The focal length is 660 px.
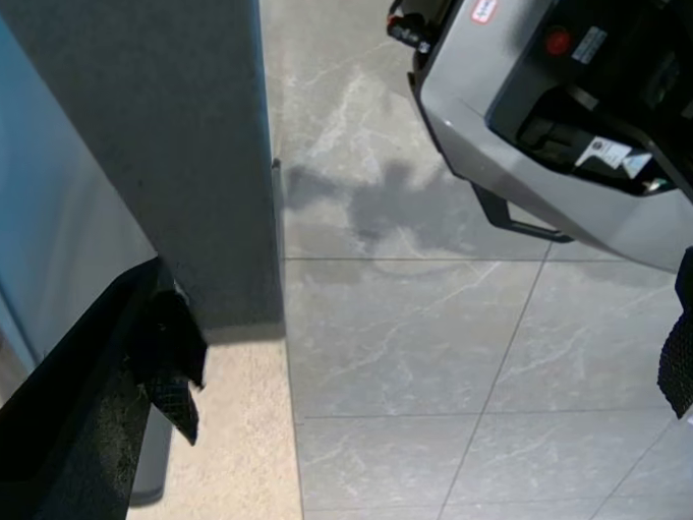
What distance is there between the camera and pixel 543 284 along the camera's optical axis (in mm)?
1220

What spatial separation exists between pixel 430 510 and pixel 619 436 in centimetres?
59.7

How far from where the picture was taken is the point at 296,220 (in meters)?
1.103

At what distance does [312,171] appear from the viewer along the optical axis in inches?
40.61

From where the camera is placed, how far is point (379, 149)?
3.294 feet

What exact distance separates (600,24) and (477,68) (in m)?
0.133

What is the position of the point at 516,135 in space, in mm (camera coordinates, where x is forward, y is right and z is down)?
(753, 195, -141)

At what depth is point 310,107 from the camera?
3.133 ft

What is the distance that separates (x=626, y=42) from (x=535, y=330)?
722mm

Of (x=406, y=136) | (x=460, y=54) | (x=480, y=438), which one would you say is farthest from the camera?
(x=480, y=438)

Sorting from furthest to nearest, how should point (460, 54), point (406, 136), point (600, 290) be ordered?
point (600, 290) → point (406, 136) → point (460, 54)

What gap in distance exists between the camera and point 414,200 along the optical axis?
107.5 cm

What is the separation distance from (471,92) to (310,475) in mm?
1298

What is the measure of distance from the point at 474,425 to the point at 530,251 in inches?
22.89

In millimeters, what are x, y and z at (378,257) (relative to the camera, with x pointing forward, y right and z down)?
(1165, 57, -2)

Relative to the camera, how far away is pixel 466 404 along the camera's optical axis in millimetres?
1498

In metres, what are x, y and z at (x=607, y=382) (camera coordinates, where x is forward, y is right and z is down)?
(1.453, 0.592, 0.278)

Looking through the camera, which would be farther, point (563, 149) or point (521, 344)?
point (521, 344)

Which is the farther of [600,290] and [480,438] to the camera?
[480,438]

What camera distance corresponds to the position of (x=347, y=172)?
40.73 inches

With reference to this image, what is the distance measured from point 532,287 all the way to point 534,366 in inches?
10.39

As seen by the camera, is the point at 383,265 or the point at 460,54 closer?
the point at 460,54

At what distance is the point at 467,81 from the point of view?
68.5cm
